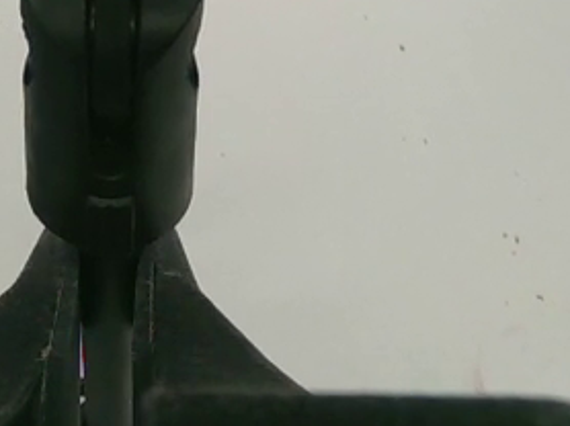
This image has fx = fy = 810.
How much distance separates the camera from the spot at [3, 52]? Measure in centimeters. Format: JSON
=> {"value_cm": 45.2}
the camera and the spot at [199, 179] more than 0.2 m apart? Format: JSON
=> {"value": true}
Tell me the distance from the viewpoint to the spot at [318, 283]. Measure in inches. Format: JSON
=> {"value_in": 15.6}
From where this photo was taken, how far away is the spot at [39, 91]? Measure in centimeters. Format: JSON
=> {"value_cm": 9.8}
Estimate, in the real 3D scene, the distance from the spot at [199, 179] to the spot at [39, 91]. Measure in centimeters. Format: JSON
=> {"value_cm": 32.4}
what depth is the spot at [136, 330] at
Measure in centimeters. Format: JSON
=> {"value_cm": 9.4}
